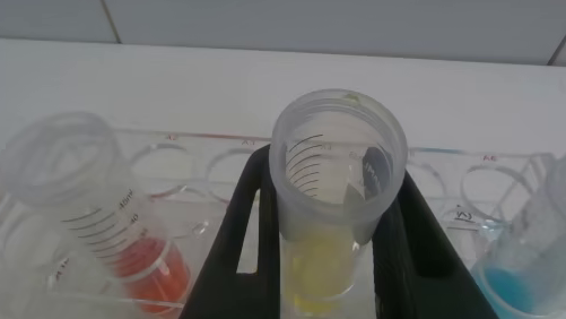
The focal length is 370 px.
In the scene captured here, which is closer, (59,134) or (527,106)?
(59,134)

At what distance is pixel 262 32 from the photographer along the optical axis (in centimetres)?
33.6

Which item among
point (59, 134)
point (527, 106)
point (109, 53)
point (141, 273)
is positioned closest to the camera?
point (59, 134)

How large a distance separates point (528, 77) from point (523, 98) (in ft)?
0.10

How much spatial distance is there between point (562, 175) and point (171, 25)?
32.8cm

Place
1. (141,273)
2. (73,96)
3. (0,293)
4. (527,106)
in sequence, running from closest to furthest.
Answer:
1. (141,273)
2. (0,293)
3. (527,106)
4. (73,96)

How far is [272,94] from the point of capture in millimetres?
310

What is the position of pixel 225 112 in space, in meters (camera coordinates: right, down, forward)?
(-0.046, -0.038, 0.300)

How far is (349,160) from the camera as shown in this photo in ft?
0.40

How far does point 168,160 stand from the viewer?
10.67 inches

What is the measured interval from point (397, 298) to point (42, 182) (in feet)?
0.31

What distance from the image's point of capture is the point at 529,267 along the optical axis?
114 mm

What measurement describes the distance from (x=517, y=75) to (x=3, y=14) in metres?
0.47

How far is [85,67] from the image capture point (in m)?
0.35

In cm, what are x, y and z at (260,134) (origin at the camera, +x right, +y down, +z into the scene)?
(-1.7, -1.9, 28.1)

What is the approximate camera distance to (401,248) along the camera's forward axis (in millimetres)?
85

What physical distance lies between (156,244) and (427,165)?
19.1 cm

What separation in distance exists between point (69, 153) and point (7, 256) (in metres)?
0.17

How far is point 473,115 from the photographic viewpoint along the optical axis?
28.4cm

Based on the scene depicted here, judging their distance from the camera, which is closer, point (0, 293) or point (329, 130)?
point (329, 130)

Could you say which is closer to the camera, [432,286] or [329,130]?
[432,286]

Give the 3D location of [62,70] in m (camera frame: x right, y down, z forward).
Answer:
(-0.204, -0.082, 0.346)

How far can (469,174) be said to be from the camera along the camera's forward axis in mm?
246
